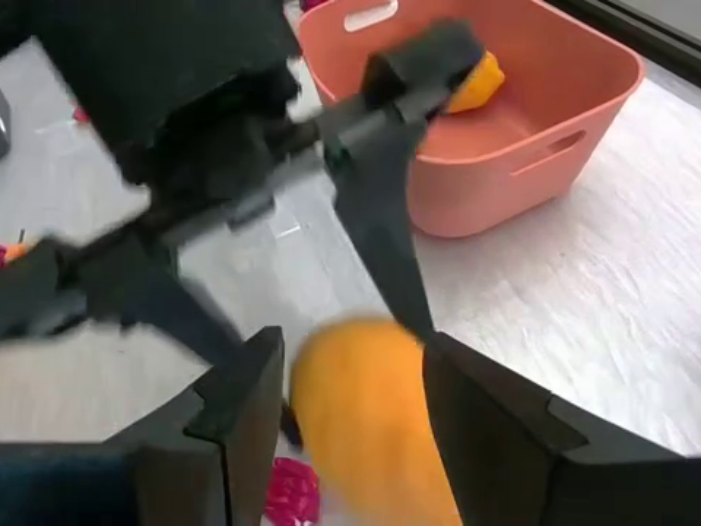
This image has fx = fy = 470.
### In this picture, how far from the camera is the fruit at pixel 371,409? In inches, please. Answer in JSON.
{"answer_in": 5.5}

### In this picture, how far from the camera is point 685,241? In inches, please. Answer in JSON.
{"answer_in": 11.3}

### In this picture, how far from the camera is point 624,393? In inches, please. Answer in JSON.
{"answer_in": 9.3}

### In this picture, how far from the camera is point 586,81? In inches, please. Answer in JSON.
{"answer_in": 11.4}

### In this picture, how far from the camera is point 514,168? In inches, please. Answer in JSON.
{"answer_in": 10.0}

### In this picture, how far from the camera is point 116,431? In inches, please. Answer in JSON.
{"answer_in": 9.7}

